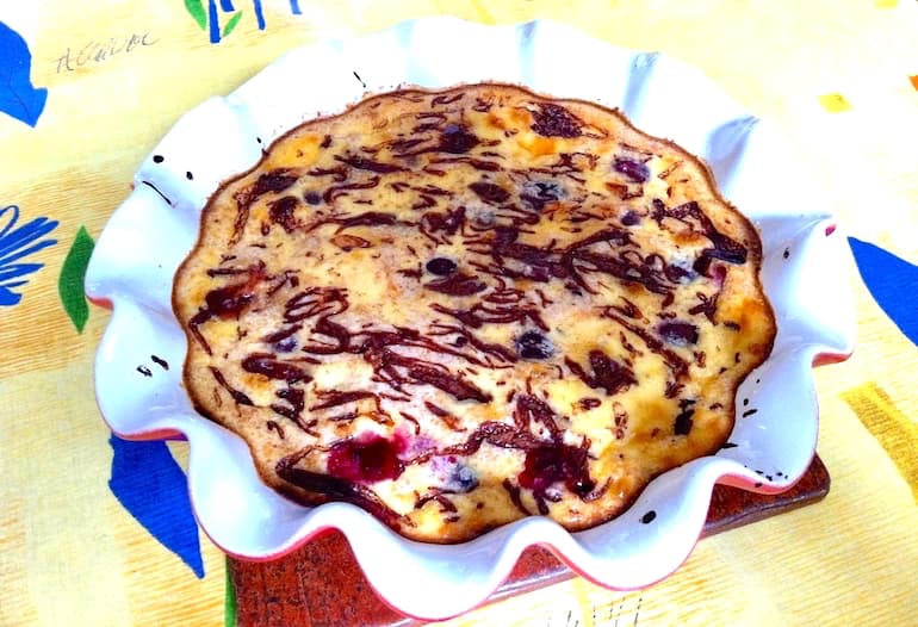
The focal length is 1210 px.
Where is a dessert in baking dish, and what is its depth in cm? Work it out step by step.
Position in the image: (473, 309)
Opposite edges: (178, 309), (769, 309)
Span in the image = 769 − 178 = 591 px
True span ≈ 24.4 cm
Depth = focal length × true span / span in the image = 1210 × 24.4 / 591 = 50.0 cm
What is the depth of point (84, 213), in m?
0.570
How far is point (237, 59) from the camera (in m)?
0.646
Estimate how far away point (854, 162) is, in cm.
59.2
